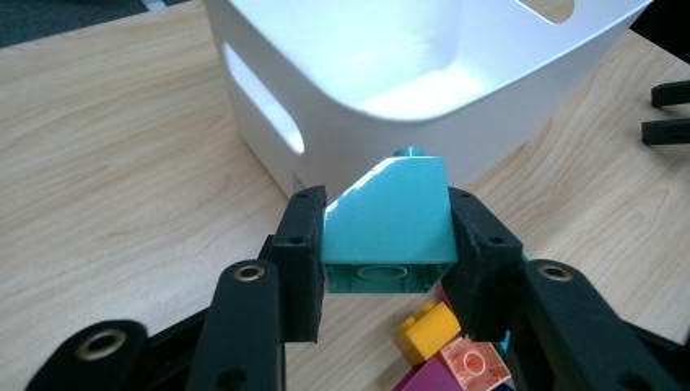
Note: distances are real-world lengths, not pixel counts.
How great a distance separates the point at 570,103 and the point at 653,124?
0.244ft

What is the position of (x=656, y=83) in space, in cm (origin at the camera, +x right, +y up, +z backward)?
(36.8, 13.3, -41.5)

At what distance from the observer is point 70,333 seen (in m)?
0.210

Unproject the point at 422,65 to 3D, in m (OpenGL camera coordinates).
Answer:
(0.080, 0.136, -0.369)

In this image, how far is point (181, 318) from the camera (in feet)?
0.728

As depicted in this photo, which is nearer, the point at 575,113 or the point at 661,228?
the point at 661,228

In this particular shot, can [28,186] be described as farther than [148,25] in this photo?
No

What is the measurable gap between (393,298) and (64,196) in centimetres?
24.8

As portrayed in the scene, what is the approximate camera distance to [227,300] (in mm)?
62

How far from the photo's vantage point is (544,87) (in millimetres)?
191

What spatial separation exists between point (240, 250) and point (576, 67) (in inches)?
9.55

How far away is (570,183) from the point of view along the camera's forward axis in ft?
1.044

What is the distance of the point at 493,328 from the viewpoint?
7.8cm

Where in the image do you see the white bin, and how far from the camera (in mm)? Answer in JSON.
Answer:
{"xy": [423, 74], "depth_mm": 364}

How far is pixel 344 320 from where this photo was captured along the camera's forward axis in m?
0.233

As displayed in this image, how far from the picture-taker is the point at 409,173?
99 millimetres

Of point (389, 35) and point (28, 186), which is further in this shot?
point (389, 35)

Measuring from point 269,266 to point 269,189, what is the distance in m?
0.212

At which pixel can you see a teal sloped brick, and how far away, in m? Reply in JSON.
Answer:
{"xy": [388, 228], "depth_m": 0.090}
